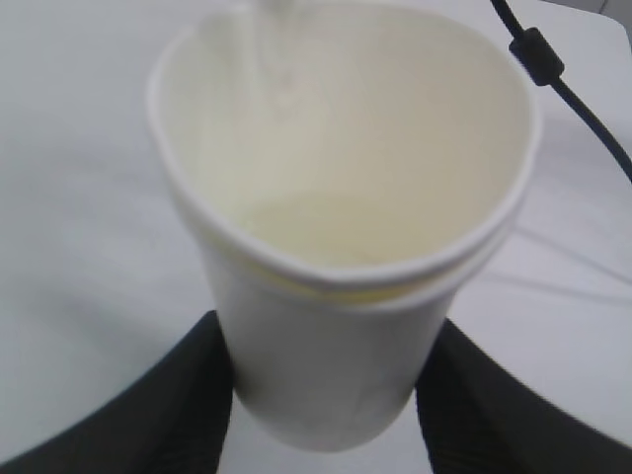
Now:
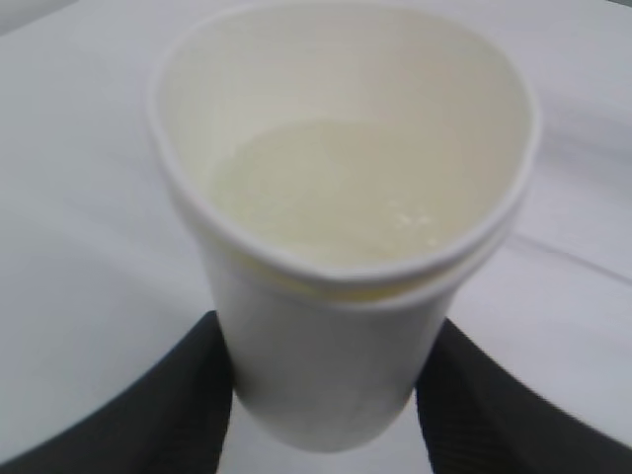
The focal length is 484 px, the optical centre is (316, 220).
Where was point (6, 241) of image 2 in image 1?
out of view
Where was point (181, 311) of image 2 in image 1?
[56, 340]
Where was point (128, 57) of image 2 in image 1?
out of view
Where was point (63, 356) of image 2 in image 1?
out of view
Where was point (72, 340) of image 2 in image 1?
out of view
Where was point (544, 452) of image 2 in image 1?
on the gripper
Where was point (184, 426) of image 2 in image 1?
on the gripper
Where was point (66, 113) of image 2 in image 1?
out of view
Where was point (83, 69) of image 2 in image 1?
out of view
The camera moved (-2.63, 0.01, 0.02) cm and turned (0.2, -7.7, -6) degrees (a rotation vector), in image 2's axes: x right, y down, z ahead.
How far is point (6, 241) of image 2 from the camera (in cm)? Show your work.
Match in image 1: out of view, so can't triangulate
Depth by eye ≈ 25.5 cm
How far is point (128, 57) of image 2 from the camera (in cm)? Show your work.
Match in image 1: out of view, so can't triangulate
Depth by eye ≈ 39.0 cm
